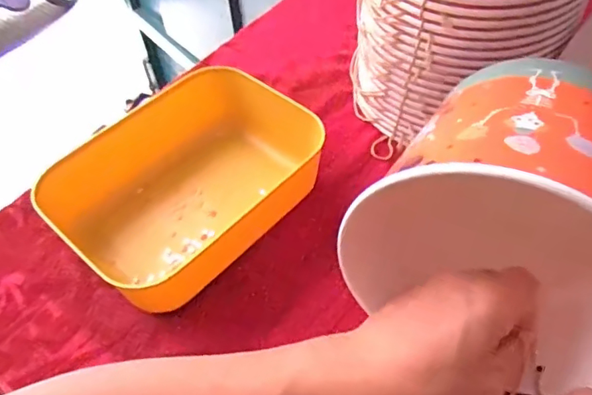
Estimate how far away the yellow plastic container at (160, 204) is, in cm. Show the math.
Edges: (94, 272), (289, 97)
Real size ≈ 19.8 cm
Apparent size = √((289 − 94)² + (272 − 97)²) = 262 px
Focal length ≈ 520 px
Depth = focal length × real size / apparent size = 520 × 19.8 / 262 = 39.3 cm
